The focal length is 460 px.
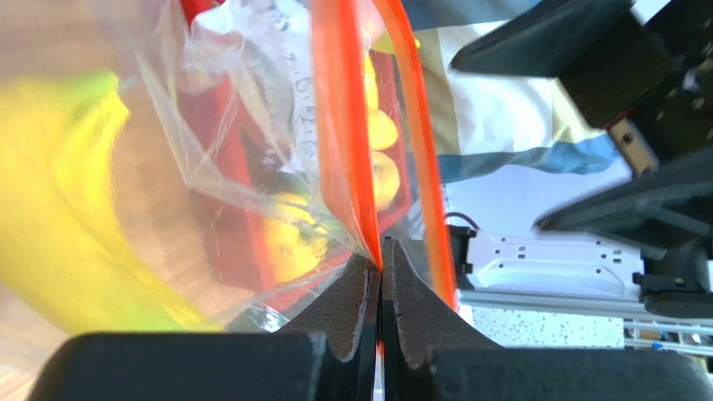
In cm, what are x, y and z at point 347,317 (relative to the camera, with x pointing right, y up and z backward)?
(-0.1, -2.1, -8.5)

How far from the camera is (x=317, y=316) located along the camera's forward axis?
0.283ft

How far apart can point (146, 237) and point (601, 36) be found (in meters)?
0.337

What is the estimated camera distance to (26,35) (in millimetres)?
299

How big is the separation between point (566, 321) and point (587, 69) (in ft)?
3.130

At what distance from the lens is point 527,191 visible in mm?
825

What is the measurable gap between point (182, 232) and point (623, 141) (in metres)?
0.330

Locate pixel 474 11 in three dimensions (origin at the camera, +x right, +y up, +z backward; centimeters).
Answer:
(15.6, 25.1, -59.4)

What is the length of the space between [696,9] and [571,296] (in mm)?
778

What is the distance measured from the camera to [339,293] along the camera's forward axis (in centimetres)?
9.8

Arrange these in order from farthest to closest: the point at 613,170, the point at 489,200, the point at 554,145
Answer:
the point at 489,200 > the point at 613,170 > the point at 554,145

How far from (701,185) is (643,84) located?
73 mm

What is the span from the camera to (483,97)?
63.9 centimetres

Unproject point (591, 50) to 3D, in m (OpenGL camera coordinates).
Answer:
(0.118, 0.076, -0.223)

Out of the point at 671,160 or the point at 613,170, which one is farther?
the point at 613,170

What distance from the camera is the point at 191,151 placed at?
0.871 feet

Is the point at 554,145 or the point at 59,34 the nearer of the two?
the point at 59,34

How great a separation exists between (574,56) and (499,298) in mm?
787

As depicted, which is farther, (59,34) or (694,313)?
(694,313)

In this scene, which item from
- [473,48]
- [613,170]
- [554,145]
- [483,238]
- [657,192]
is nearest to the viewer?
[657,192]

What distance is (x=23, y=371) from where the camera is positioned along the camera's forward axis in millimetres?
297

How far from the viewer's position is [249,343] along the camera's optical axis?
3.4 cm

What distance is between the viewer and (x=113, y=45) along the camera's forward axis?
347 mm
